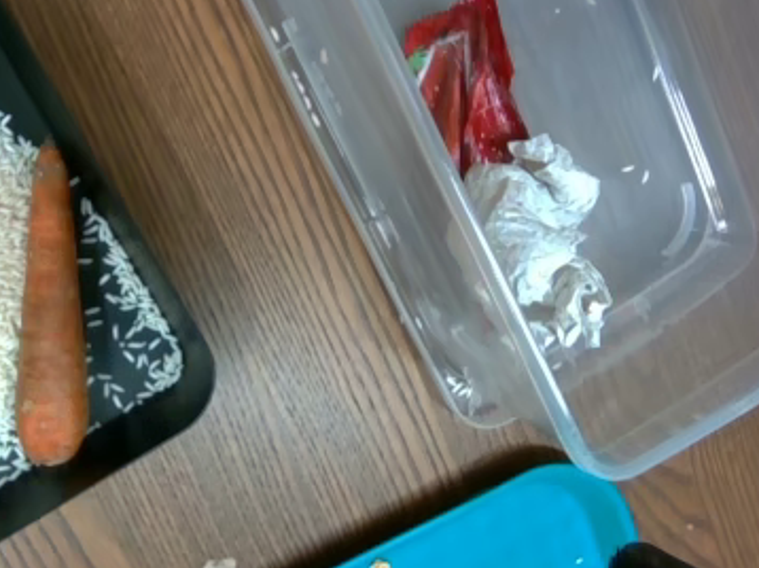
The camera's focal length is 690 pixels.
<question>Seen in the photo, is the red wrapper positioned left or right of the carrot?</question>
<answer>right</answer>
<question>To land on the red wrapper, should the carrot move up or down on screen?</question>
<answer>up</answer>
<question>Would the carrot turn out narrow enough for fingers spreading to 0.04 meters?</question>
<answer>yes</answer>
